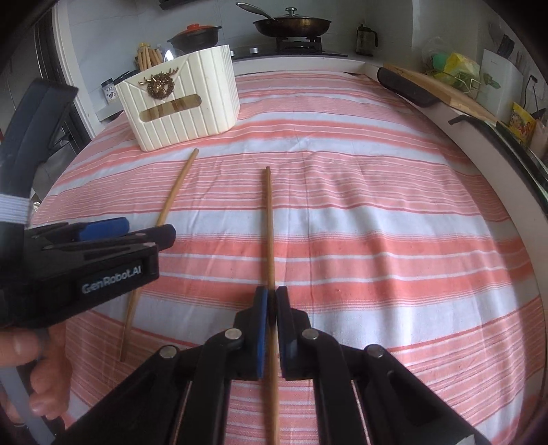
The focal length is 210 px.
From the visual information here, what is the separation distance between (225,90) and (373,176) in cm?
21.2

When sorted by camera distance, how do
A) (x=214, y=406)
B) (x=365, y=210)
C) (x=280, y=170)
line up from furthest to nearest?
(x=280, y=170), (x=365, y=210), (x=214, y=406)

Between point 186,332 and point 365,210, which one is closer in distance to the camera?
point 186,332

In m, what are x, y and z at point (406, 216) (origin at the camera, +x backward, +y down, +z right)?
(-0.151, -0.017, 0.115)

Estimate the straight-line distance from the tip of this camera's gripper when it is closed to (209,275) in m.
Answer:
0.045

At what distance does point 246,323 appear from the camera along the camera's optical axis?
3.36 inches

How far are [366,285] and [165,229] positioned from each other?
0.148 meters

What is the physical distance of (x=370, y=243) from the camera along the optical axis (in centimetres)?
13.9

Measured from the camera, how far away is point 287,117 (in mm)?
264

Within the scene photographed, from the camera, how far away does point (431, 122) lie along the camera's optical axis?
269 mm

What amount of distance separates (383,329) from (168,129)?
0.326m

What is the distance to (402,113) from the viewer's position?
29.1cm

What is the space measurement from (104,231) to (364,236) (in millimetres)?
210

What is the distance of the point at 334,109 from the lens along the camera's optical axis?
0.279 meters

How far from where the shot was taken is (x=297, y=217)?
0.162m

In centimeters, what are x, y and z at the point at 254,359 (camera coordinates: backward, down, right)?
(-6.3, 4.2, -0.5)

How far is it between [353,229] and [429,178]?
13.1 centimetres

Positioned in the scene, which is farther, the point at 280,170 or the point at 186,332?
the point at 280,170

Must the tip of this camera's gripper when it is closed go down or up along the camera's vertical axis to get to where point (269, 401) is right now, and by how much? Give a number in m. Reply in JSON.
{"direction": "down", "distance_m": 0.054}

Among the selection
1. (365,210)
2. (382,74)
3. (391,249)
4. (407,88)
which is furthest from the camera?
(382,74)

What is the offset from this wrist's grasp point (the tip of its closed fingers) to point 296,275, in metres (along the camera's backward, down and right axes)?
(-0.005, -0.012, 0.016)

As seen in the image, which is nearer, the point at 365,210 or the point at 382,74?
the point at 365,210

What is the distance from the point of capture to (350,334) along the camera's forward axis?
4.14 inches

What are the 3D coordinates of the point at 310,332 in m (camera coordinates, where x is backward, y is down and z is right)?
(-0.075, 0.037, 0.016)

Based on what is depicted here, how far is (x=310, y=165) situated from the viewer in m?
0.198

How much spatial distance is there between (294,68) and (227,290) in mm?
673

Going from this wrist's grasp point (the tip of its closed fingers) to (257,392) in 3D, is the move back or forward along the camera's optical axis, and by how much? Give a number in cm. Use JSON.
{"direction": "back", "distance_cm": 3.7}
